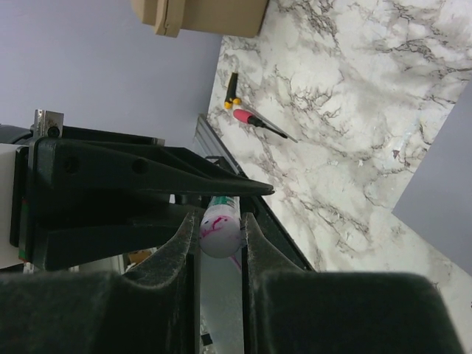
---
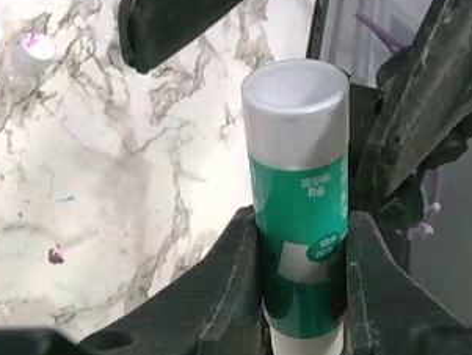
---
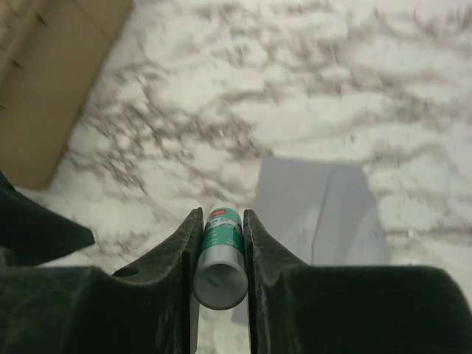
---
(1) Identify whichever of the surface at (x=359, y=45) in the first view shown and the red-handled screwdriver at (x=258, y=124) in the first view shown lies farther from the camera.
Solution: The red-handled screwdriver at (x=258, y=124) in the first view shown, I'd say.
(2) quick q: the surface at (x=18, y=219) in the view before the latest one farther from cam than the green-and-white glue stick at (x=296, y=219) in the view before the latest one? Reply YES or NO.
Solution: YES
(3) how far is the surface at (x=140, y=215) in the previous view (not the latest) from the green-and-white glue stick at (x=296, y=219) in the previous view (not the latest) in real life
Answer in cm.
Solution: They're about 29.7 cm apart.
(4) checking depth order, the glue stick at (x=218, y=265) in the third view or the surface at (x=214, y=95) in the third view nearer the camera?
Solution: The glue stick at (x=218, y=265) in the third view sits closer.
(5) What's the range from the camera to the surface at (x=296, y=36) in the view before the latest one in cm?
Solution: Roughly 59.3 cm from the viewpoint.
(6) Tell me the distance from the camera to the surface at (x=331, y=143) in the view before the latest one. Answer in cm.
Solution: Maybe 11.1 cm.
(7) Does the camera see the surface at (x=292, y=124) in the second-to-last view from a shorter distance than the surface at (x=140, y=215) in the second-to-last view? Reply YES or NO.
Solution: YES
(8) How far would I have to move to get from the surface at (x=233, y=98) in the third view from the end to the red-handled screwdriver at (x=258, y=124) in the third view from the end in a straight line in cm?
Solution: 12.7 cm
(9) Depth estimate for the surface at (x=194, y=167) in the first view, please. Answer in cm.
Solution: Around 20.0 cm.
